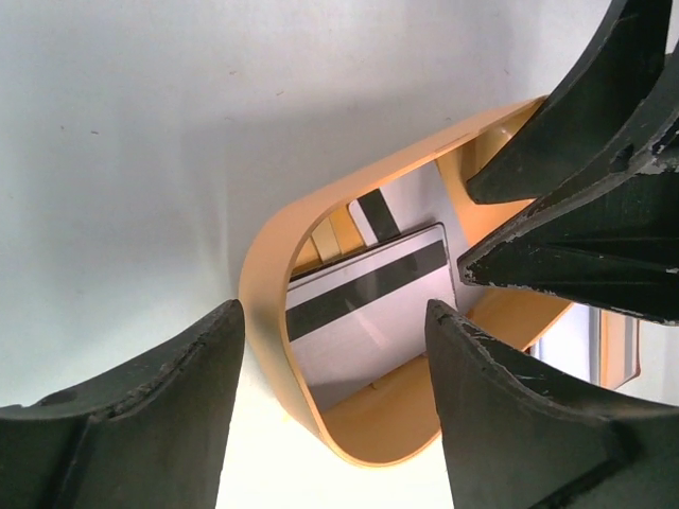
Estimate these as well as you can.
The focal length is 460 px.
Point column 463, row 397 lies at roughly 10.5 centimetres from the camera.
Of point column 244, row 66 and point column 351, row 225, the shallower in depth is point column 244, row 66.
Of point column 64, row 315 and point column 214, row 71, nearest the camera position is point column 64, row 315.
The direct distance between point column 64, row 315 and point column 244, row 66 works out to 10.7 centimetres.
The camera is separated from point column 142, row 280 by 15.4 centimetres.
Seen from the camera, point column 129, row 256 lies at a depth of 15.2 centimetres.
